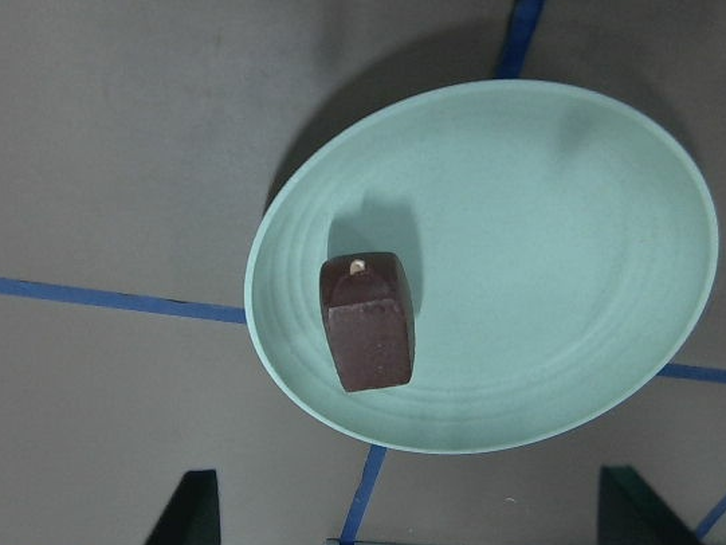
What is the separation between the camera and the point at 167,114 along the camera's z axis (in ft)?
0.77

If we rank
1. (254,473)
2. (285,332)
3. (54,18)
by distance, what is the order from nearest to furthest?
(54,18), (285,332), (254,473)

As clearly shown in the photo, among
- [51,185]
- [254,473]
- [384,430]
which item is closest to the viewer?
[51,185]

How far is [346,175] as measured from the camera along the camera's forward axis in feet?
0.81

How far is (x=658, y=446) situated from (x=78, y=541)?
14.58 inches

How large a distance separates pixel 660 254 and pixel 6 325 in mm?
303

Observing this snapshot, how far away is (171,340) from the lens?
305 mm

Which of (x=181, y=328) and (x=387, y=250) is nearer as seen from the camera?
(x=387, y=250)

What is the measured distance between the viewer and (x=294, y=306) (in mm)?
284

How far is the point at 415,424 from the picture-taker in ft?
1.05

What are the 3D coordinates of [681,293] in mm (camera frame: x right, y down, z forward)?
(139, 9, 273)

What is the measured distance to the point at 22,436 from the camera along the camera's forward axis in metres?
0.34

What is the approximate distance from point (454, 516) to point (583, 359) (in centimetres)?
15.8

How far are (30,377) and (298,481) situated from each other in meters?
0.16

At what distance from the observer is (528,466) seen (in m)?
0.38

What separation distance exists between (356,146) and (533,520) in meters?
0.30

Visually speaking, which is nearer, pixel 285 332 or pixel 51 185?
pixel 51 185

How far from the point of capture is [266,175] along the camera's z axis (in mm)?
252

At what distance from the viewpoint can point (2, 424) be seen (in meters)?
0.34

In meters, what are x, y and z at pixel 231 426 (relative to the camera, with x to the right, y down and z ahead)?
(-0.073, 0.085, 0.345)

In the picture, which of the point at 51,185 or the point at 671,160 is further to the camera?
the point at 51,185

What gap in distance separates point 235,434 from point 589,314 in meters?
0.20

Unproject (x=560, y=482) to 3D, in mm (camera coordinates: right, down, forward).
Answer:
(122, 130, 389)
